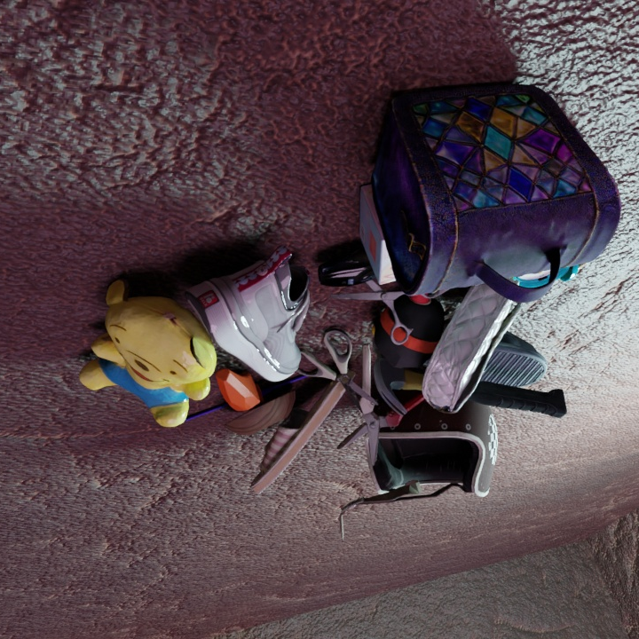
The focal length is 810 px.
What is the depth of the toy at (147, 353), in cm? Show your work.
Edge pixels: (90, 345), (210, 391)
Actual size across the line of sight ~ 14.8 cm
Size in pixels = sqrt((210 - 90)**2 + (391 - 345)**2) = 129 px
Depth = focal length * actual size / size in pixels = 810 * 14.8 / 129 = 92.9 cm
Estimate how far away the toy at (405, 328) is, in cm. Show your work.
Edge pixels: (406, 295), (406, 368)
Actual size across the line of sight ~ 10.2 cm
Size in pixels = 368 - 295 = 73 px
Depth = focal length * actual size / size in pixels = 810 * 10.2 / 73 = 113.2 cm
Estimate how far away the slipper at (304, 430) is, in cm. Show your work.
Edge pixels: (342, 383), (255, 493)
Actual size across the line of sight ~ 22.3 cm
Size in pixels = sqrt((342 - 255)**2 + (493 - 383)**2) = 140 px
Depth = focal length * actual size / size in pixels = 810 * 22.3 / 140 = 129.0 cm
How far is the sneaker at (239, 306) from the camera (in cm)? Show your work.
Edge pixels: (239, 271), (287, 378)
Actual size across the line of sight ~ 14.3 cm
Size in pixels = sqrt((287 - 239)**2 + (378 - 271)**2) = 117 px
Depth = focal length * actual size / size in pixels = 810 * 14.3 / 117 = 99.0 cm
